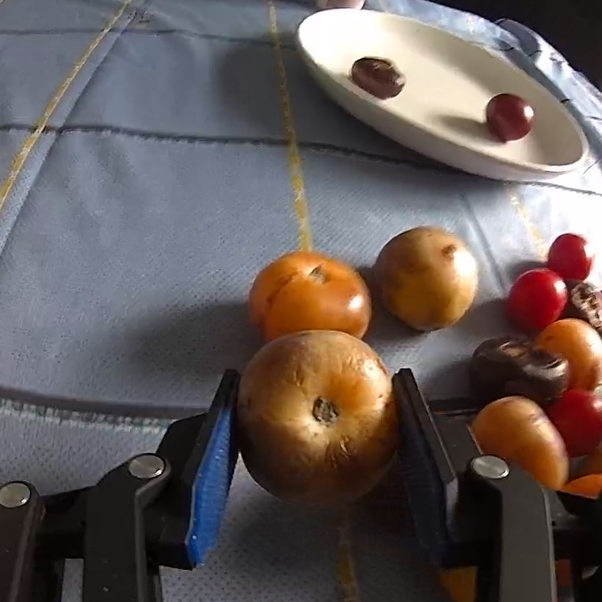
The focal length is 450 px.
If a grayscale depth render shows close things white and distant things black, which would be blacker, the glossy orange fruit near (305, 289) or the brownish-yellow fruit near (317, 421)?
the glossy orange fruit
Should the camera pan left to bring the plate near (460, 70) to the centre of the shot?
no
After turning the picture upside down, would the brownish-yellow fruit near (317, 421) end up nearer the bottom edge than the glossy orange fruit near (305, 289)?
no
